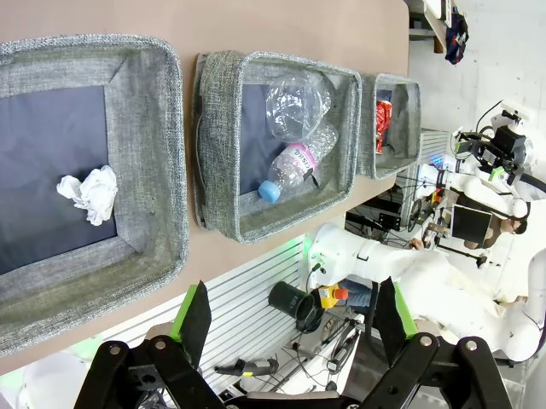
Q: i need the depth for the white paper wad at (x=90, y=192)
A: around 24.3 cm
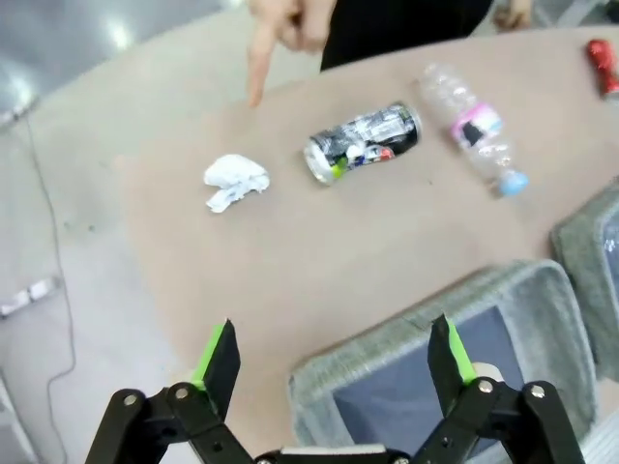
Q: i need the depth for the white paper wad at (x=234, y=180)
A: around 33.8 cm
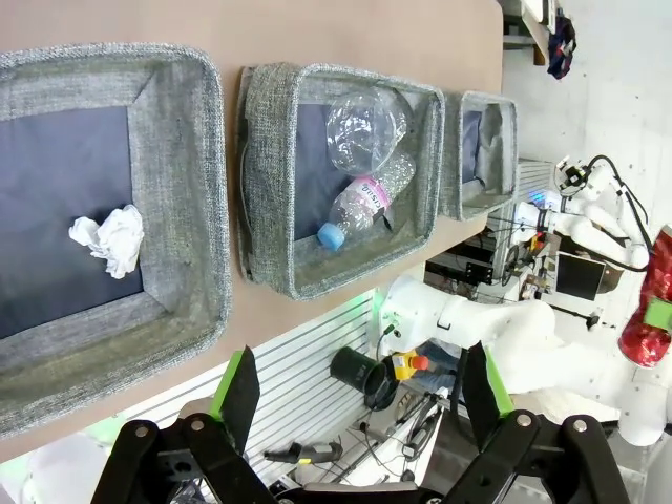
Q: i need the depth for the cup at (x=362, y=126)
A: around 44.6 cm
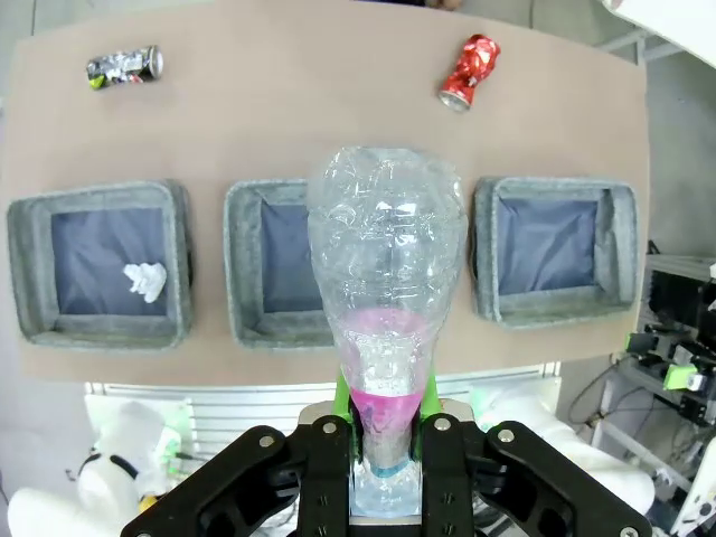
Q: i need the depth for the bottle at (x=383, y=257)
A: around 9.9 cm
